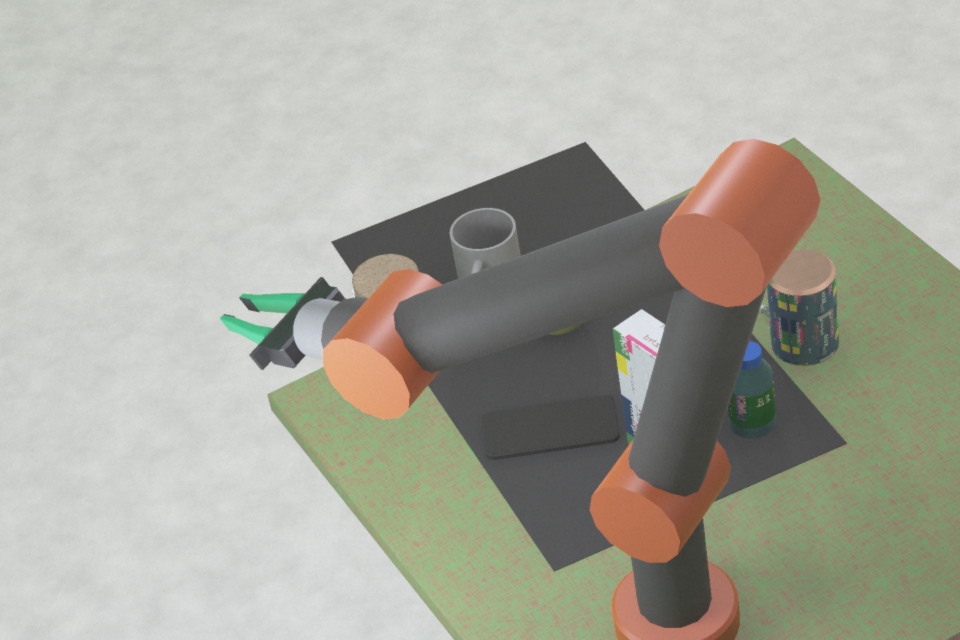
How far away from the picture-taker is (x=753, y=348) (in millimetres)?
2473

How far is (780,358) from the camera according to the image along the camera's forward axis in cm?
260.0

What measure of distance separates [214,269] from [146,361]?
9.24 inches

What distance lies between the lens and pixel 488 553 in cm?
245.2

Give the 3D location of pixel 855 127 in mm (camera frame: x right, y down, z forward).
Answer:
(640, -328, 4079)

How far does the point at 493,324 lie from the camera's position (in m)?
2.07

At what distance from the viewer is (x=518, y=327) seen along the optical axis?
2.06 metres

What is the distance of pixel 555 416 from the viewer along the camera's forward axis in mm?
2576

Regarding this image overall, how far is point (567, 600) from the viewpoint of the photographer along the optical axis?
2.39 m

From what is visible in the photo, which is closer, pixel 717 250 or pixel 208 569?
pixel 717 250

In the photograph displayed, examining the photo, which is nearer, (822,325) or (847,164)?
(822,325)

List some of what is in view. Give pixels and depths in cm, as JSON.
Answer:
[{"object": "bottle", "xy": [753, 397], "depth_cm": 248.2}]

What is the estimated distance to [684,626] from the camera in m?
2.30

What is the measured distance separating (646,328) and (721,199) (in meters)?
0.54

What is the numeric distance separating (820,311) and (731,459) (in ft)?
0.61

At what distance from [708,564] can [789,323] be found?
32.7 cm

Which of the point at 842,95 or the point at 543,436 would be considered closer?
the point at 543,436

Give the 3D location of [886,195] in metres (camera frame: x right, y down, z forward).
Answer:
(0.669, -0.205, 3.934)
